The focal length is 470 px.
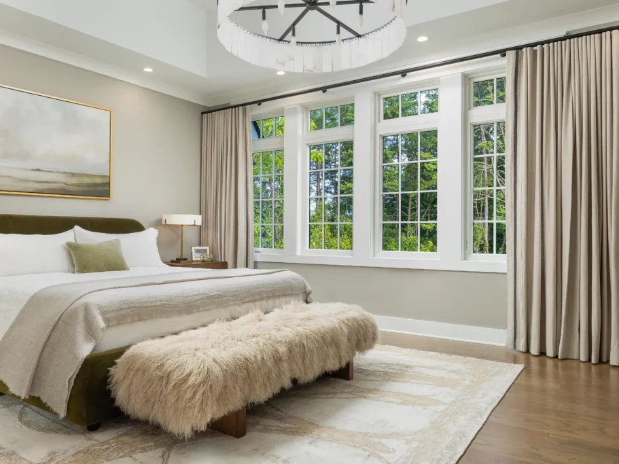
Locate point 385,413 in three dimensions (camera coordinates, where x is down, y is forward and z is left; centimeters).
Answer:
(94, 242, -39)

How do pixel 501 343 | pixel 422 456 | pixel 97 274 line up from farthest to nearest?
pixel 501 343, pixel 97 274, pixel 422 456

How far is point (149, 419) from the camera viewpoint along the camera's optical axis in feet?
6.60

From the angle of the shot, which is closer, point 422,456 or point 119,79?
point 422,456

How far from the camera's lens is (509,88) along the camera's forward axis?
3.83m

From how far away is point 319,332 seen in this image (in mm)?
2565

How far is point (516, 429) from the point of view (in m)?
2.27

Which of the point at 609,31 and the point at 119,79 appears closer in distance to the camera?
the point at 609,31

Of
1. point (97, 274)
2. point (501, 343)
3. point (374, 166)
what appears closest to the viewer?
point (97, 274)

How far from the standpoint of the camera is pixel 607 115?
3.41 m

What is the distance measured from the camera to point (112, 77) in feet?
15.2

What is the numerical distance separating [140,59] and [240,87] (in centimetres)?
120

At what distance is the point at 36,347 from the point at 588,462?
8.14 feet

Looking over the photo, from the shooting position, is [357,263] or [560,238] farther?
[357,263]

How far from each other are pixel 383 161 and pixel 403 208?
0.53 meters

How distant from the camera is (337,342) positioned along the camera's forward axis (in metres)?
2.68

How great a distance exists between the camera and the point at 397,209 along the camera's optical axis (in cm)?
463

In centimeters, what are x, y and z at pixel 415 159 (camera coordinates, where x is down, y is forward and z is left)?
(-70, 454, -103)

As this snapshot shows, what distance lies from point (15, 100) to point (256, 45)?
2.36 metres

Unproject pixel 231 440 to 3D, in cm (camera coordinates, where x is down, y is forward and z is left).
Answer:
(94, 209, 35)

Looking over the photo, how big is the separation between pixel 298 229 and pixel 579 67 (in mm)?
2948

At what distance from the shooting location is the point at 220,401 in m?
1.92

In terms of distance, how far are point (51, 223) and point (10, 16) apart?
164 centimetres
